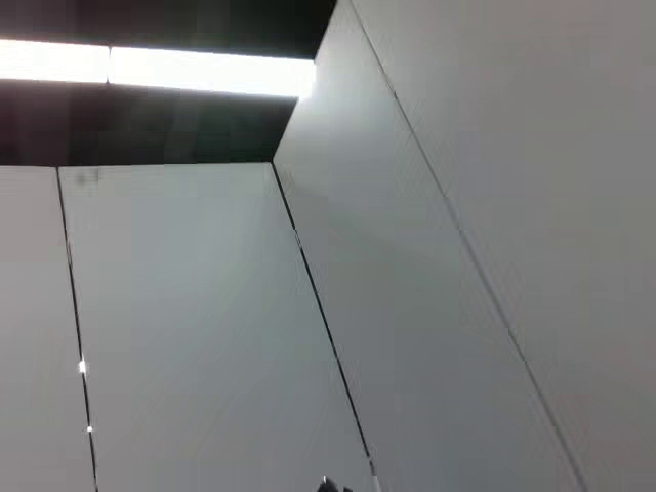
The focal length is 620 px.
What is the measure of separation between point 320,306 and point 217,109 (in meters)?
1.835

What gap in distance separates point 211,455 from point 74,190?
1.614 feet

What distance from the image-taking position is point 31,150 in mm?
2730

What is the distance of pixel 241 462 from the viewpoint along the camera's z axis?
3.027 feet

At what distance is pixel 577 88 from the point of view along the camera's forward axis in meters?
0.590

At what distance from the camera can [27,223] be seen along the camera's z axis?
98.5cm

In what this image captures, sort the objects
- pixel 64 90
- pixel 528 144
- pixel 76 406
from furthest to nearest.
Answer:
1. pixel 64 90
2. pixel 76 406
3. pixel 528 144

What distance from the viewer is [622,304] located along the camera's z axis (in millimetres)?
573

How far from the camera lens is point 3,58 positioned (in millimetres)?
2247

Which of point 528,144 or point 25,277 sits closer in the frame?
point 528,144

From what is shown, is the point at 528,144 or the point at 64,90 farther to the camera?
the point at 64,90

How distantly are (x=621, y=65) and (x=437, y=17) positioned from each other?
267mm

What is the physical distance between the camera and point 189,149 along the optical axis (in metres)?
2.918

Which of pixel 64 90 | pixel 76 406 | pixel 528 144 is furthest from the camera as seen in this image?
pixel 64 90

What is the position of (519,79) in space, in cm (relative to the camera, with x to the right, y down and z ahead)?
(19.1, -17.5, 65.0)

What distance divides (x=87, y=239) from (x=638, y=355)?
2.666 ft

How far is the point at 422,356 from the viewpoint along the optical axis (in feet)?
2.798

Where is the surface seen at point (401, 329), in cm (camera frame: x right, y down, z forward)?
(9.6, 11.8, 89.3)

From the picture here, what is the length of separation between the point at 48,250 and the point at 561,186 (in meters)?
0.763

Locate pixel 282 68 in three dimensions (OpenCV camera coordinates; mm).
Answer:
(-226, -774, 2685)

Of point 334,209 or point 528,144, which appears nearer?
point 528,144

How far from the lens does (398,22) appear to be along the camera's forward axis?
82.0 centimetres

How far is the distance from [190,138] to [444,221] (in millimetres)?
2275
